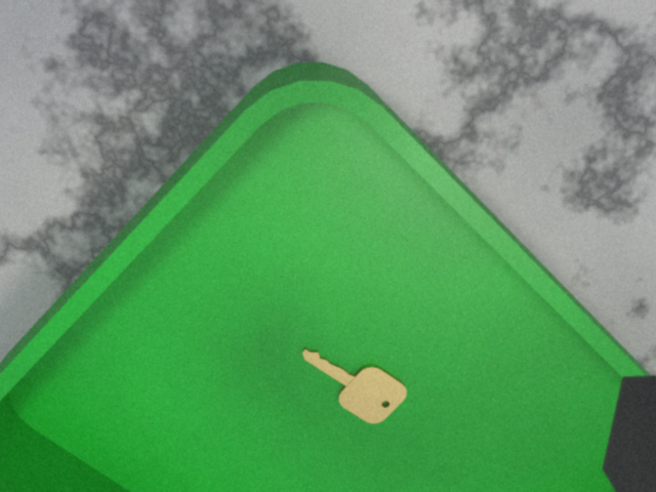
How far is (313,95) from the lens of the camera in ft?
0.680

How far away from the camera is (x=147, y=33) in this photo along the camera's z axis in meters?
0.240

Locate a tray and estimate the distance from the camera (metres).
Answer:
(324, 282), 0.282 metres

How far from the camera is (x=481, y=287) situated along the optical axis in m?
0.287

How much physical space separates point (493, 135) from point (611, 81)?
0.164 feet

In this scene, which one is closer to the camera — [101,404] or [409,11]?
[409,11]

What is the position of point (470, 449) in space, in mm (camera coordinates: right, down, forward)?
(72, 102, 323)

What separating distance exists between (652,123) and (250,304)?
185mm

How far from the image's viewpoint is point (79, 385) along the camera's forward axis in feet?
0.973

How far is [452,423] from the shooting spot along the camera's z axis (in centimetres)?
31.6

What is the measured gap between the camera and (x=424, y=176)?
0.722ft

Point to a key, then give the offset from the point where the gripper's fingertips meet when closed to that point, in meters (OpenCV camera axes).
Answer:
[363,387], offset (0.021, 0.035, 0.195)

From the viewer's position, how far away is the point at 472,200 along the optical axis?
0.736 feet

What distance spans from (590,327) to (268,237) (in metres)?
0.133

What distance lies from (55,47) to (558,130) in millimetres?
200

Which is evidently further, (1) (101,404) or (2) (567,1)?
(1) (101,404)

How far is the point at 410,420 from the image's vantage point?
314mm

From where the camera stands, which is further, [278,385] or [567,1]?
[278,385]

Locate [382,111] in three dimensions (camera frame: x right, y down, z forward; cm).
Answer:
(1.8, -4.4, 21.0)
